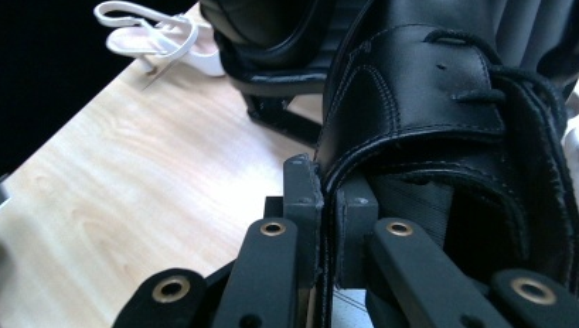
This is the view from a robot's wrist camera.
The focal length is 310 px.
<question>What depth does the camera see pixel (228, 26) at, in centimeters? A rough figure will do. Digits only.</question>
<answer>22</answer>
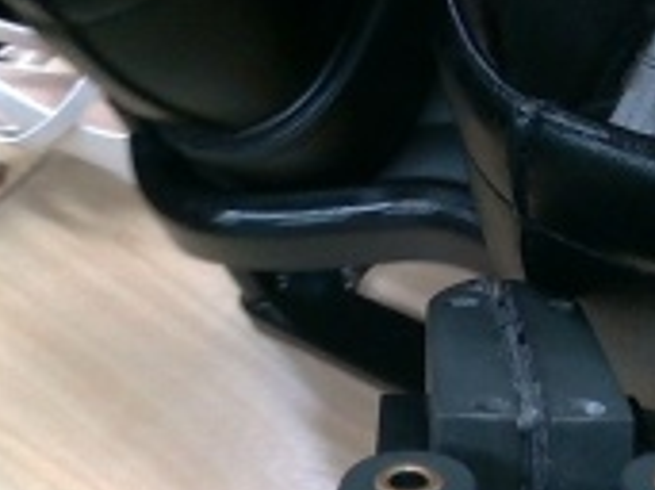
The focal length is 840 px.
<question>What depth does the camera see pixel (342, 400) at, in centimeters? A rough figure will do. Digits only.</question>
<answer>32</answer>
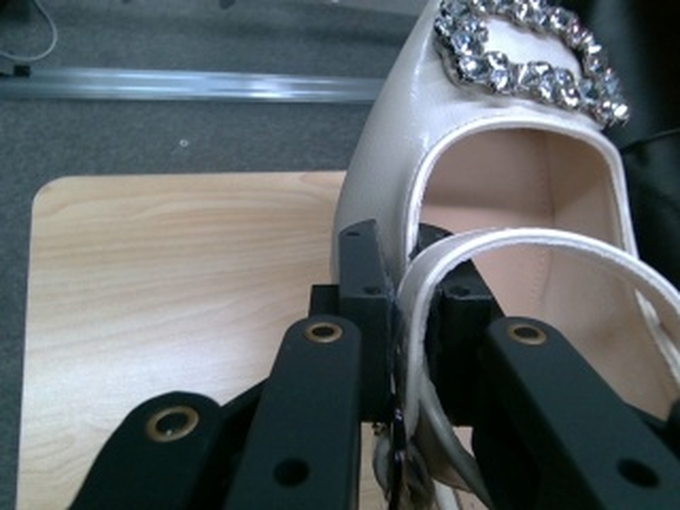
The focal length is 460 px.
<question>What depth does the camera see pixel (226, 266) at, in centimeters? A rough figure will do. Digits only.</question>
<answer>36</answer>
